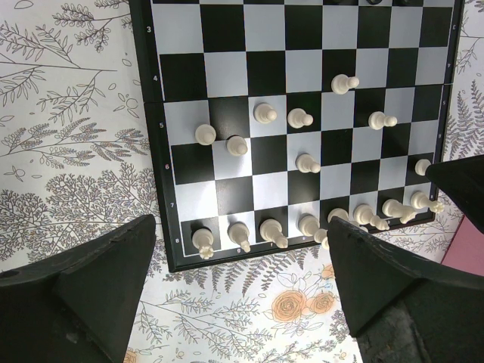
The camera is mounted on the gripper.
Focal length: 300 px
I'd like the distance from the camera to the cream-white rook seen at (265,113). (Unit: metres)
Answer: Its depth is about 0.225 metres.
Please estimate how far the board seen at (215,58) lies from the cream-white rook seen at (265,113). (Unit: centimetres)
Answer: 5.4 centimetres or so.
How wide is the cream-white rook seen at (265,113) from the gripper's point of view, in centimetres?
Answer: Maybe 1.6 centimetres.
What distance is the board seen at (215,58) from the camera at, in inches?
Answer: About 8.5 inches from the camera.
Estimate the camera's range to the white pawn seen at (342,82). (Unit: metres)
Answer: Depth: 0.238 metres.
